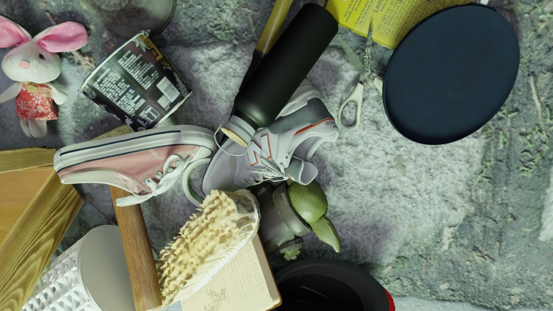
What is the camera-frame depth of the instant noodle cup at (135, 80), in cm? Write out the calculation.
Opposite edges: (79, 92), (149, 34)
Actual size across the line of sight ≈ 13.6 cm
Size in pixels = √((149 − 79)² + (92 − 34)²) = 91 px
Focal length ≈ 400 px
Distance from the camera = focal length × actual size ÷ size in pixels = 400 × 13.6 ÷ 91 = 59.8 cm
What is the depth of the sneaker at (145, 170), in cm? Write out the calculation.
Opposite edges: (60, 180), (216, 149)
Actual size across the line of sight ≈ 23.0 cm
Size in pixels = √((216 − 60)² + (180 − 149)²) = 159 px
Distance from the camera = focal length × actual size ÷ size in pixels = 400 × 23.0 ÷ 159 = 57.9 cm
